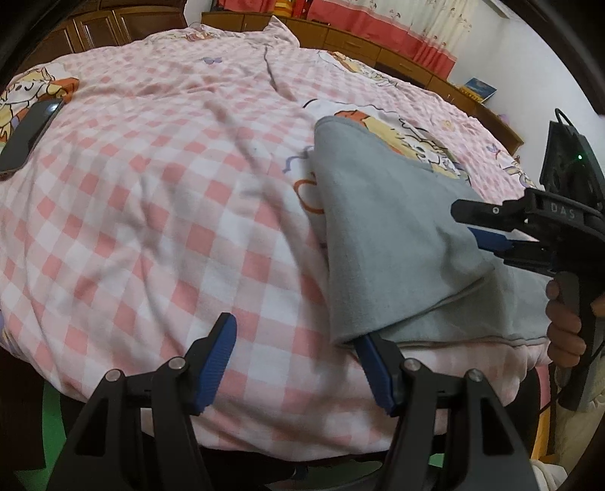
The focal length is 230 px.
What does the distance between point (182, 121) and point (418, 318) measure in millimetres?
252

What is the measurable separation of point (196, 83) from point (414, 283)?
0.402m

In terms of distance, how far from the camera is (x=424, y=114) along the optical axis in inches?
17.73

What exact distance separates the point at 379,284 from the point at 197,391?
9.6 cm

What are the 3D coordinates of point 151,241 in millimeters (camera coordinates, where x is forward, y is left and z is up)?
(126, 88, 11)

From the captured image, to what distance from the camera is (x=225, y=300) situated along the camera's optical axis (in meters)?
0.123

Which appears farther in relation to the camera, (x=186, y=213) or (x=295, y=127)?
(x=295, y=127)

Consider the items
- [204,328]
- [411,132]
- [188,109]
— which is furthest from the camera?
[411,132]

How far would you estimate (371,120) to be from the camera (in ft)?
1.045

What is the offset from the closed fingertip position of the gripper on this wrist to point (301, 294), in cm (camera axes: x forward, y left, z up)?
(0.1, -0.5, 1.4)

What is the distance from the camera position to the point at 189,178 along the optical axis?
0.137 meters

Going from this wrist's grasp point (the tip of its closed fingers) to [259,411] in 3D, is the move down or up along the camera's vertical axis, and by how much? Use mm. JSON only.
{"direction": "down", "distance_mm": 48}

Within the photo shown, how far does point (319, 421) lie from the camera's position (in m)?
0.111

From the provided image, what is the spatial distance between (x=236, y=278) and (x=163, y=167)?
3.82 inches

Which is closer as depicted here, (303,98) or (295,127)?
(295,127)

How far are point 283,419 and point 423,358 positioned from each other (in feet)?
0.305

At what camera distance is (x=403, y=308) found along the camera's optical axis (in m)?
0.114

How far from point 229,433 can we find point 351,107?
1.567ft

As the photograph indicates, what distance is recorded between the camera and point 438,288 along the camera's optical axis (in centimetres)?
13.2

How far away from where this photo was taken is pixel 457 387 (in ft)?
0.197

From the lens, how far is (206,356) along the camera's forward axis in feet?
0.262

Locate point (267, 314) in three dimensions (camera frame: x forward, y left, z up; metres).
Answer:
(0.124, 0.014, -0.031)

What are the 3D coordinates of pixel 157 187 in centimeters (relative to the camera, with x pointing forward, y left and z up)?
(13.1, 9.1, 4.7)

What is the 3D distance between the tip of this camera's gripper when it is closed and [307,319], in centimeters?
1.0

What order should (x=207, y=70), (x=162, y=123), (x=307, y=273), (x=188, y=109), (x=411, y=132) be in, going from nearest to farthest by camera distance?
(x=307, y=273), (x=162, y=123), (x=188, y=109), (x=207, y=70), (x=411, y=132)

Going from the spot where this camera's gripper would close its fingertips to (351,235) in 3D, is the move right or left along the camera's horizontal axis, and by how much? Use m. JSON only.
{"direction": "right", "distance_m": 0.031}
